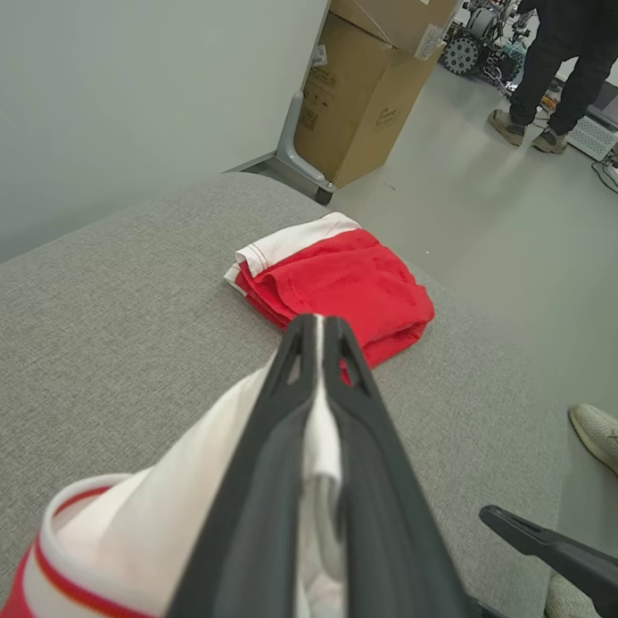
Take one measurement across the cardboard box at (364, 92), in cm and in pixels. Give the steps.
Actual size ≈ 36.1 cm
Opposite edges: (335, 184), (381, 41)
Size in the image = √((381 − 335)² + (184 − 41)²) = 150 px
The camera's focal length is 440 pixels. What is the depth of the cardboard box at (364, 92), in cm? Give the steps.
Depth = focal length × actual size ÷ size in the image = 440 × 36.1 ÷ 150 = 105.9 cm
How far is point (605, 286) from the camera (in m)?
1.460
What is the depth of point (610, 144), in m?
2.414
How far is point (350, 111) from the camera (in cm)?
107.1
